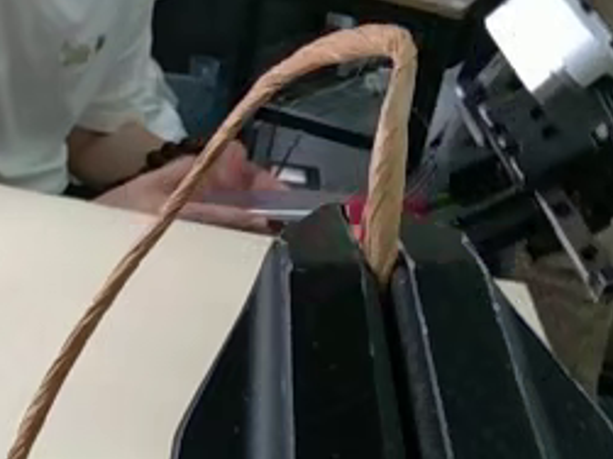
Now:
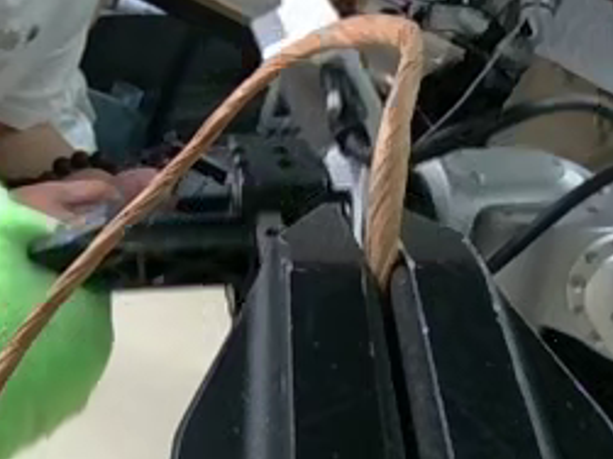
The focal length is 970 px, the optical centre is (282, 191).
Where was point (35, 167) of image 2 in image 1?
[130, 165]
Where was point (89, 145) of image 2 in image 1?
[176, 131]
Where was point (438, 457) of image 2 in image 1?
on the gripper
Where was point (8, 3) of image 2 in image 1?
[73, 20]
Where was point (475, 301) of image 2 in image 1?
on the gripper
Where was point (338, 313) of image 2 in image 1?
on the gripper
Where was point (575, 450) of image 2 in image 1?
on the gripper
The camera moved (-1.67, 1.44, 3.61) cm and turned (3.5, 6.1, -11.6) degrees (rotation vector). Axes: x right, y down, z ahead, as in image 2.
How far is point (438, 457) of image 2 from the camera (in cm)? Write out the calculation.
Match in image 1: it moves with the camera, so can't triangulate
Depth ≈ 6.2 cm
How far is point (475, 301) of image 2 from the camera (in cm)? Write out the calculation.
Match in image 1: it moves with the camera, so can't triangulate
Depth ≈ 7.5 cm
